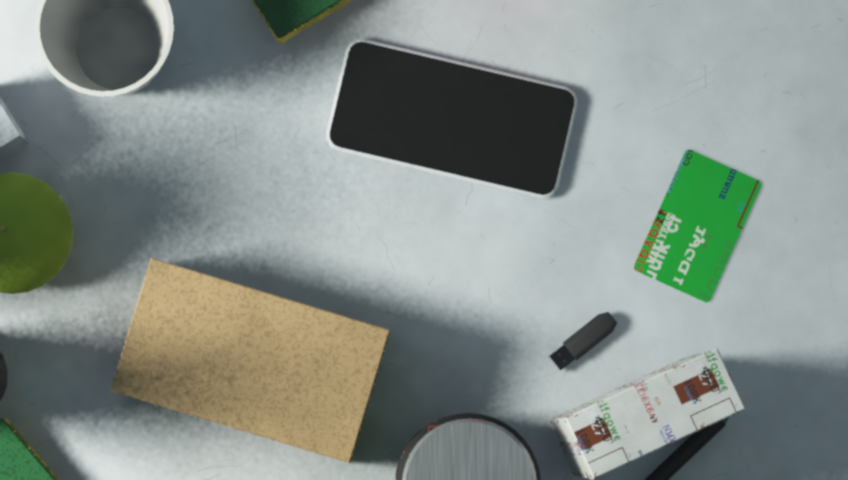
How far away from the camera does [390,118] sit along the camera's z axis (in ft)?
6.36

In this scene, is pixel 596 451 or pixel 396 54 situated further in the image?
pixel 396 54

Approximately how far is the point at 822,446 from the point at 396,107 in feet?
1.14

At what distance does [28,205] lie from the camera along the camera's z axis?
1872 mm

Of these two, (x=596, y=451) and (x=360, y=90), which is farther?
(x=360, y=90)

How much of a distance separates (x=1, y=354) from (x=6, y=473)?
78 millimetres

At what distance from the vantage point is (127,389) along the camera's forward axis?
1.86m

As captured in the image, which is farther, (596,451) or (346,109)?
(346,109)

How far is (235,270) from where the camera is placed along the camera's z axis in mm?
1937

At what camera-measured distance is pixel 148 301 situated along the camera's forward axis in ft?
6.12

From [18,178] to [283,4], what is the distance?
0.657 feet

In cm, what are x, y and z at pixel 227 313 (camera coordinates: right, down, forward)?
(-12.1, 4.5, 186.5)

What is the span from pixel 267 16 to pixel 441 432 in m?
0.30

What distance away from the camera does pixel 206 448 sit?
1.93m

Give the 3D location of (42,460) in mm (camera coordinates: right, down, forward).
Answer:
(-242, 140, 1921)

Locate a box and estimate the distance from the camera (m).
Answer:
[250,360], 1.864 m

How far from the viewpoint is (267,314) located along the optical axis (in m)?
1.87

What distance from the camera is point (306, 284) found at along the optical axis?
193.7 centimetres
